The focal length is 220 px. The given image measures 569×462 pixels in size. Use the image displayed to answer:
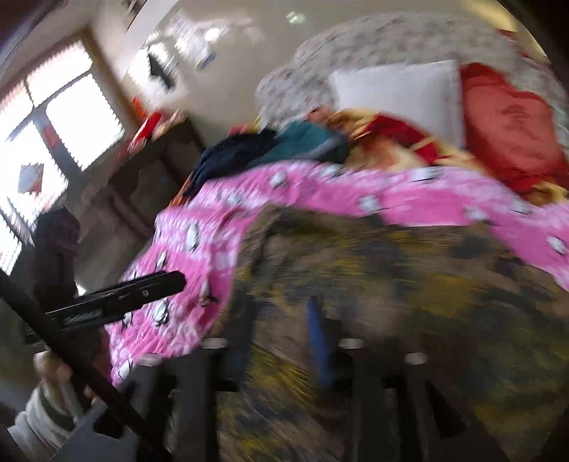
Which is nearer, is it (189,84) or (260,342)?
(260,342)

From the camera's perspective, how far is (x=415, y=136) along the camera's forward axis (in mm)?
363

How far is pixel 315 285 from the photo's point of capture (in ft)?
0.572

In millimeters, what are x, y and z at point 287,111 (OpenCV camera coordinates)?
(25, -504, 714)

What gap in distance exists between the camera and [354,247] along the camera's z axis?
0.188 meters

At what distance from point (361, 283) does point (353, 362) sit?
0.299 ft

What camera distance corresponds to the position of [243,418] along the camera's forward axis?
14.4 cm

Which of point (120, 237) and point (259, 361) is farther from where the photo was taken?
point (120, 237)

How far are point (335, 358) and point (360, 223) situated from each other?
0.581 ft

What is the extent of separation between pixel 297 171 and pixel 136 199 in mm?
1715

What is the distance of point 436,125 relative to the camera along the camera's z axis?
0.378 metres

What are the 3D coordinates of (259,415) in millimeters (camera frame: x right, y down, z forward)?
(-18, 143, 141)

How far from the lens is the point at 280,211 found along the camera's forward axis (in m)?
0.239

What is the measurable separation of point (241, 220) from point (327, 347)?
0.739 ft

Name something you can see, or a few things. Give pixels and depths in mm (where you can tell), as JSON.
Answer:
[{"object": "garment", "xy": [391, 284], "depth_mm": 147}, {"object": "window", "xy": [53, 124]}]

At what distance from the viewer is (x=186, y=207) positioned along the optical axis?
0.403 m

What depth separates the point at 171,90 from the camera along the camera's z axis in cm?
129.1

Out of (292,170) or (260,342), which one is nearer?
(260,342)
